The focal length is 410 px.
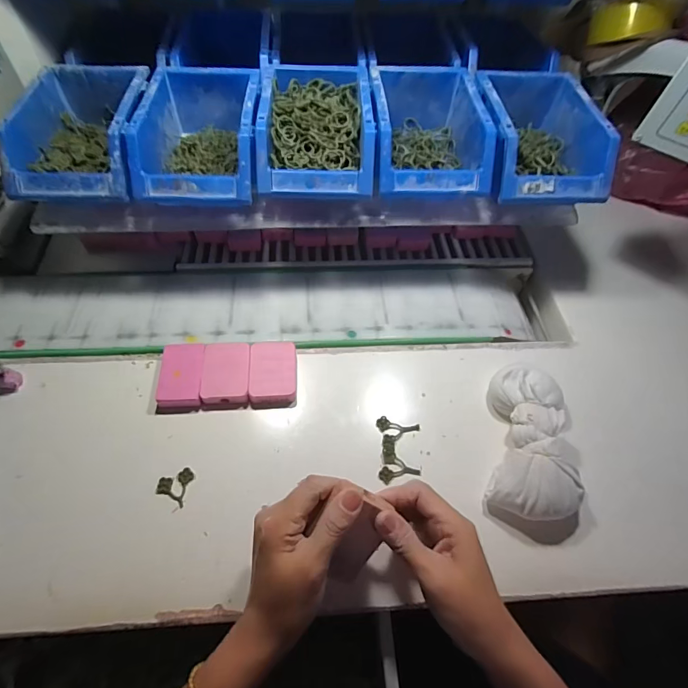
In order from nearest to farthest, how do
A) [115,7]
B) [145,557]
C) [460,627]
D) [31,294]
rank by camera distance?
1. [460,627]
2. [145,557]
3. [31,294]
4. [115,7]

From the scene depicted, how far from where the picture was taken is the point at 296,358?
0.476 metres

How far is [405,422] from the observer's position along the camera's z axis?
44.3 centimetres

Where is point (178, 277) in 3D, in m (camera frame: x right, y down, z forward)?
(-0.221, -0.089, 0.537)

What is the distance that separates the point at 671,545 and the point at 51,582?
1.880 ft

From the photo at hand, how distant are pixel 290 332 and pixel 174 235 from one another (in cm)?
23.8

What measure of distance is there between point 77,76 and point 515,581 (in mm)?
705

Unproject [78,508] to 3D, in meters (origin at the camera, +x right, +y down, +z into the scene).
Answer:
(-0.248, 0.153, 0.376)

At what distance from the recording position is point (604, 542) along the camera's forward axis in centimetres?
39.7

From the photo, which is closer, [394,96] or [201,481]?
[201,481]

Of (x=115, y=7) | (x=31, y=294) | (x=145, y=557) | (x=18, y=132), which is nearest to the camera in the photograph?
(x=145, y=557)

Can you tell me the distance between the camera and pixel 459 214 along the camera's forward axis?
478 mm

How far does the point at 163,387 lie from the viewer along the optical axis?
0.430 meters

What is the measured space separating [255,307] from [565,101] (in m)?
0.456

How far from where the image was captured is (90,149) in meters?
0.463

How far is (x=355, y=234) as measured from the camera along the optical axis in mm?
581

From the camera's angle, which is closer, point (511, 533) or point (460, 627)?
point (460, 627)

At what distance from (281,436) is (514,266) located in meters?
0.403

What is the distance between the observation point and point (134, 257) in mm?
565

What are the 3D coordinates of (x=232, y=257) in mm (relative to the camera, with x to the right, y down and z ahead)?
(-157, -122, 564)

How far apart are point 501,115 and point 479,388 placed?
0.301m

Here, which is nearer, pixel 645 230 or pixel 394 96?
pixel 394 96

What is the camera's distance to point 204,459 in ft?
1.338
